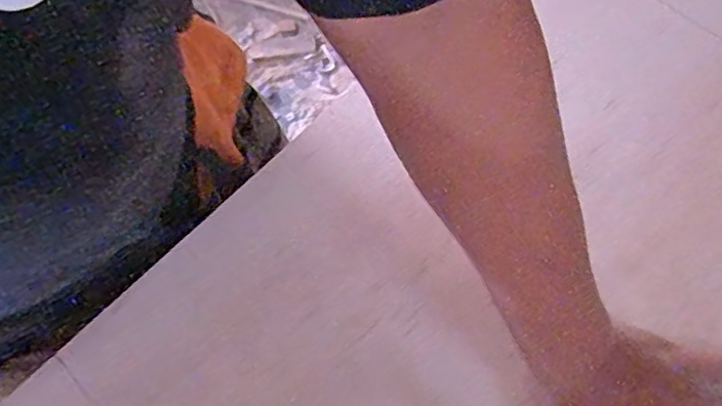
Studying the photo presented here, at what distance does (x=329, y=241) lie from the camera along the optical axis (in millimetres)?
456

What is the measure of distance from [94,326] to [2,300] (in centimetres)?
6.0

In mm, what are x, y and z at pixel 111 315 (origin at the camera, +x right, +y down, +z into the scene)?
(-167, 77, 459)

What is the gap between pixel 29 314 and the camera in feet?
1.417

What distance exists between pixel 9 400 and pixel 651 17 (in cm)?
55.9

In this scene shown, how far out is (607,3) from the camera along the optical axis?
0.510m

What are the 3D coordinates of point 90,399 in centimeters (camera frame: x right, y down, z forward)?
(-17.3, 12.9, 44.2)

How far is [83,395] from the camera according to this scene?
443 millimetres

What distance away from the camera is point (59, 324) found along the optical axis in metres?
0.453

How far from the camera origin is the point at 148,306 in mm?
459

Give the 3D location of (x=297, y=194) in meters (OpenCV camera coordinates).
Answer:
(-0.042, -0.007, 0.459)

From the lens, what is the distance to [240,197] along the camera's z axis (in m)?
0.465

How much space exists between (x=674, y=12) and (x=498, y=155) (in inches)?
11.67

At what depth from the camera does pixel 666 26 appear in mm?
476

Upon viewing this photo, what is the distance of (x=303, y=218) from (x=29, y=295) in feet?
0.572

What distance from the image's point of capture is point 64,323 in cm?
45.6

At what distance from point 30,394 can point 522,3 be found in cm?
40.5

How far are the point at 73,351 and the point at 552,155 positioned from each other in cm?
35.1
